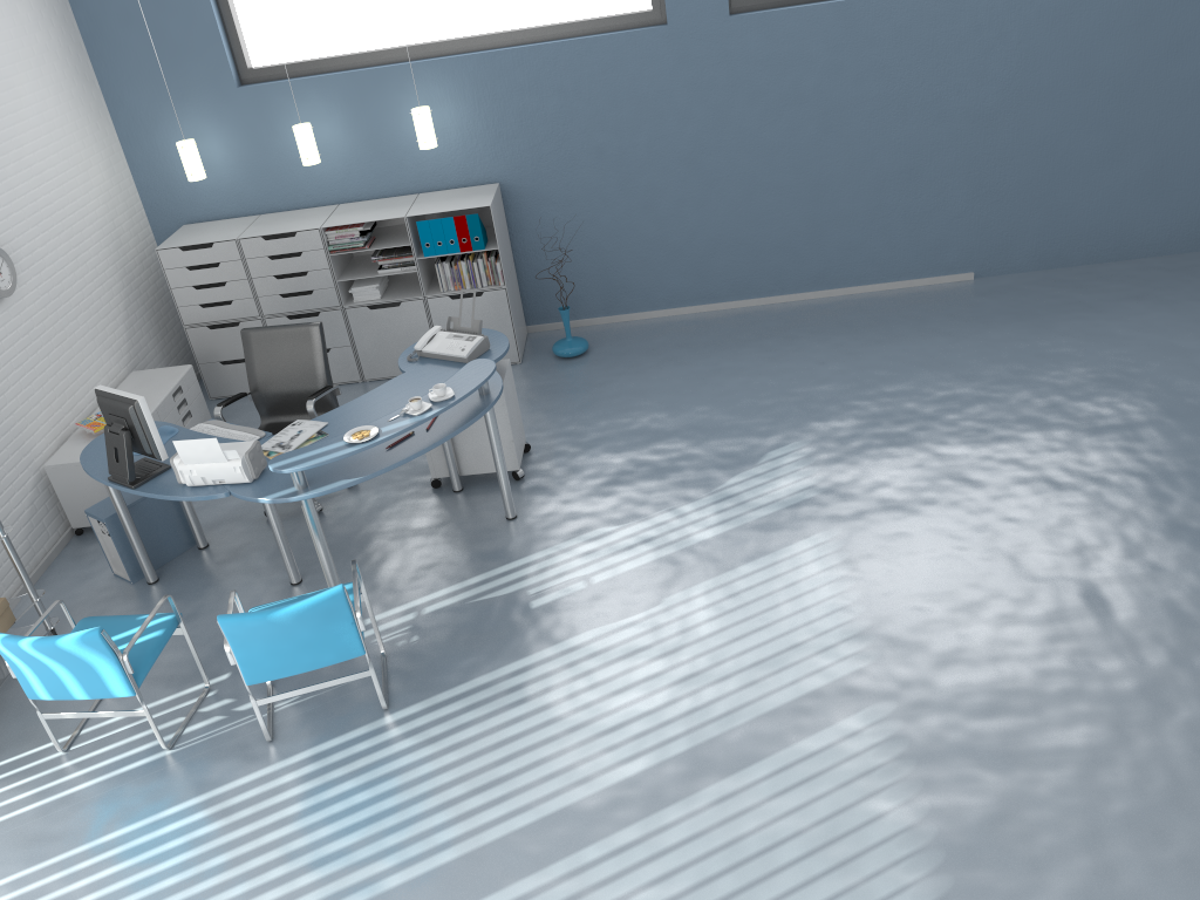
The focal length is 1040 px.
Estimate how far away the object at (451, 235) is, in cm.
696.8
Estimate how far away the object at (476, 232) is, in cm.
695.4
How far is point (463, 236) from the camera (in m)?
6.920
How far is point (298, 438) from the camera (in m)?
5.098
